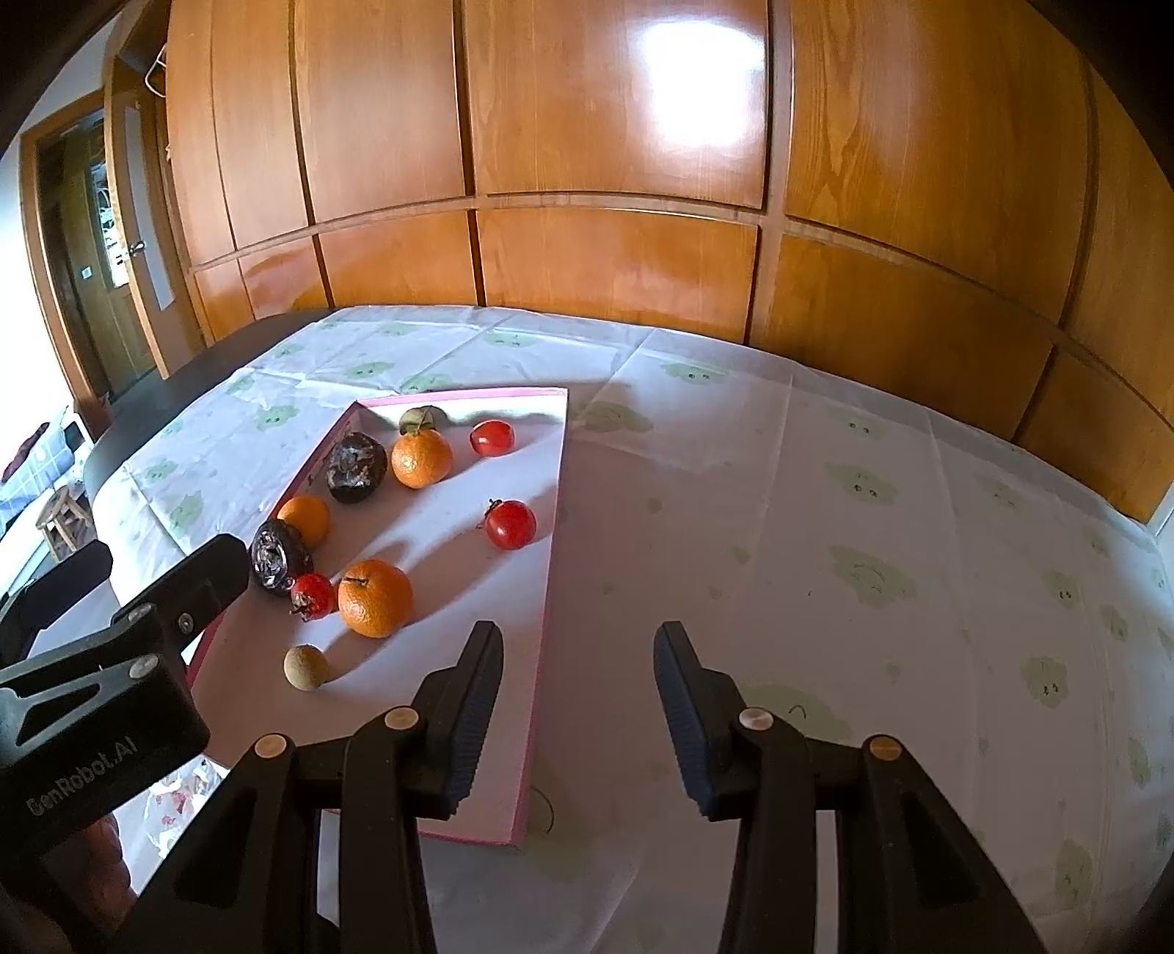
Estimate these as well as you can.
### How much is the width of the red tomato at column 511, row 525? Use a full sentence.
The physical width of the red tomato at column 511, row 525 comes out to 3.0 centimeters.

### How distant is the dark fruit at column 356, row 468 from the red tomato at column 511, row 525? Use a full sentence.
The actual distance between the red tomato at column 511, row 525 and the dark fruit at column 356, row 468 is close to 12.5 centimeters.

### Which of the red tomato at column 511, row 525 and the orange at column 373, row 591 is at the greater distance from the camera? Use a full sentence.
Between the red tomato at column 511, row 525 and the orange at column 373, row 591, the object deeper in the scene is the red tomato.

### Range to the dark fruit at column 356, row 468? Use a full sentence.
The camera sees the dark fruit at column 356, row 468 at a depth of 28.3 centimeters.

